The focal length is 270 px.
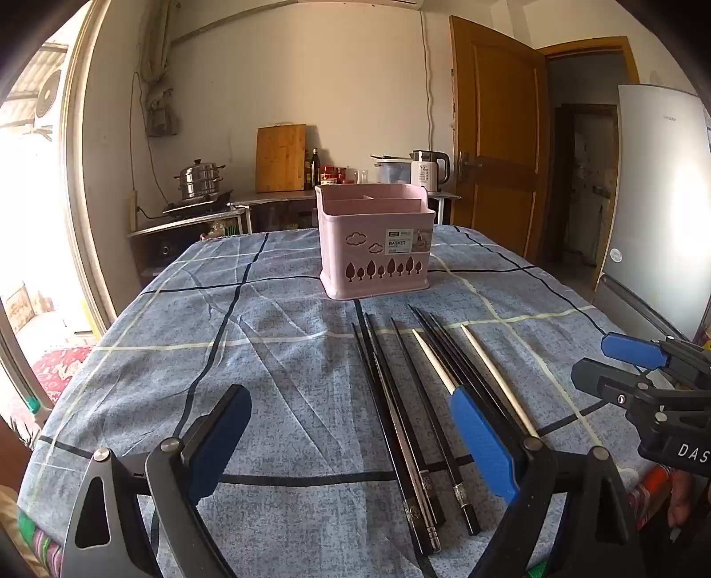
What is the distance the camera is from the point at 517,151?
1.26m

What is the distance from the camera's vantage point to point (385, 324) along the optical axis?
11.70 inches

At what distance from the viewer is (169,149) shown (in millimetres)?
1276

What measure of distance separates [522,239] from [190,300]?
6.377 ft

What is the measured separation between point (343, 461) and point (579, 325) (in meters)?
0.35

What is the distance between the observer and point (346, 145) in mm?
1494

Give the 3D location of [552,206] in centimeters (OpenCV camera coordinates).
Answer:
(222.5, -116.9, 227.5)

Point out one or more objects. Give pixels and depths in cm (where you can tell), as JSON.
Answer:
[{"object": "wooden door", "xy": [498, 147], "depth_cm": 124.5}, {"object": "cutting board", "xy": [280, 158], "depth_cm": 143.3}, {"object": "pink utensil basket", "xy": [376, 249], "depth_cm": 33.5}, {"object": "steamer pot", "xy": [200, 178], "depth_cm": 118.2}, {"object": "fridge", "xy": [658, 200]}]

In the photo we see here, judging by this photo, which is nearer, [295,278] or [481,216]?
[295,278]

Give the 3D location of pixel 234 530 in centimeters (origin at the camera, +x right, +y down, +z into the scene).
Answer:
(-6.9, 12.8, 11.0)

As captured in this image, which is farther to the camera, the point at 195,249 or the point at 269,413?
the point at 195,249

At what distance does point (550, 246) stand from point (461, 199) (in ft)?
6.64

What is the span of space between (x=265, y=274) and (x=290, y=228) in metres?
1.27

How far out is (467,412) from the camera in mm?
90

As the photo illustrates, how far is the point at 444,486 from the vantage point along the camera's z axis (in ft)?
0.46

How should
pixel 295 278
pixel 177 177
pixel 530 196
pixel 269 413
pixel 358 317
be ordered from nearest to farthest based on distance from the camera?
pixel 269 413
pixel 358 317
pixel 295 278
pixel 177 177
pixel 530 196

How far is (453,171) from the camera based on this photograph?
1375 millimetres

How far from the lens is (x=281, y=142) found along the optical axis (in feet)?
4.58
